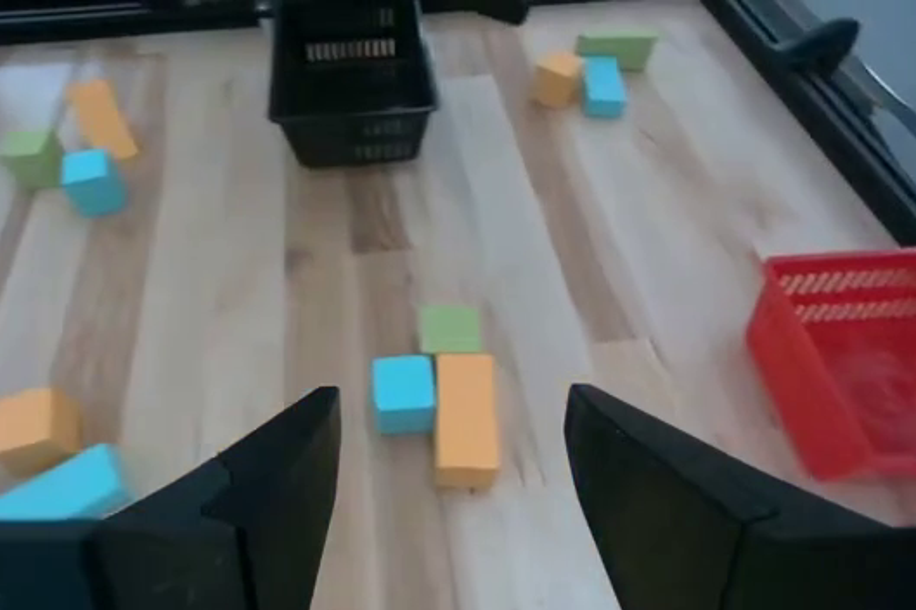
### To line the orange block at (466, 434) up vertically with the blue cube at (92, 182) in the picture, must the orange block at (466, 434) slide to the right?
No

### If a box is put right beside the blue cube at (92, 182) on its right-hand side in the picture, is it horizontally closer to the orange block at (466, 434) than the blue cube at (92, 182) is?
Yes

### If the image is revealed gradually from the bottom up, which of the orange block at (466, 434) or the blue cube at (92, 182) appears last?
The blue cube

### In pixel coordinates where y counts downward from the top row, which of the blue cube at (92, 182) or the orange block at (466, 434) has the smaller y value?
The blue cube

